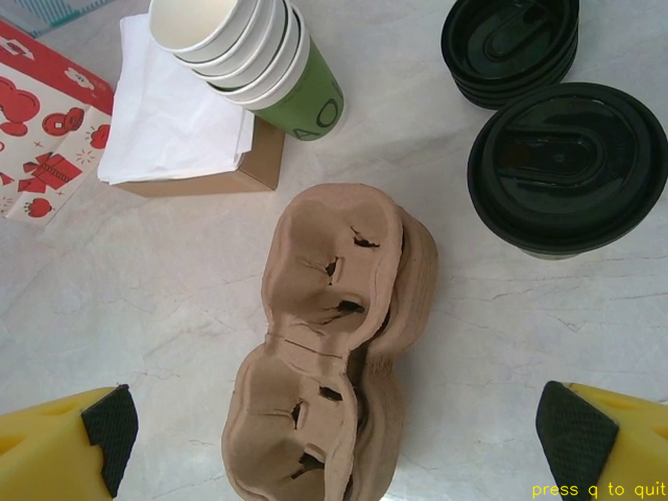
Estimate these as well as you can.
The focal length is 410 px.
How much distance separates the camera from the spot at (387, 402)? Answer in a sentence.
From where the picture was taken, the spot at (387, 402) is about 25.8 cm away.
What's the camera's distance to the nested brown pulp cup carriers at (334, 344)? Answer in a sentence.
The image puts the nested brown pulp cup carriers at (334, 344) at a depth of 24.7 cm.
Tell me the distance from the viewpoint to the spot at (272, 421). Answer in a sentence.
The spot at (272, 421) has a depth from the camera of 28.7 cm.
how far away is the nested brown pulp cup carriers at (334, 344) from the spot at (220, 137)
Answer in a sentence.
The spot at (220, 137) and the nested brown pulp cup carriers at (334, 344) sit about 24.0 cm from each other.
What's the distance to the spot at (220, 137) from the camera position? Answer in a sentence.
The image puts the spot at (220, 137) at a depth of 38.7 cm.
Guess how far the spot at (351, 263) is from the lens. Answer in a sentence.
The distance between the lens and the spot at (351, 263) is 29.9 cm.
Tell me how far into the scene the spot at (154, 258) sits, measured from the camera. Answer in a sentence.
The depth at the spot at (154, 258) is 48.8 cm.
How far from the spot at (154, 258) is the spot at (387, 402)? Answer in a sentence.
The real-world distance between the spot at (387, 402) and the spot at (154, 258) is approximately 34.7 cm.
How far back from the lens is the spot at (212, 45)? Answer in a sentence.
From where the picture was taken, the spot at (212, 45) is about 25.6 cm away.
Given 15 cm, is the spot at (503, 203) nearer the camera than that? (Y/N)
N
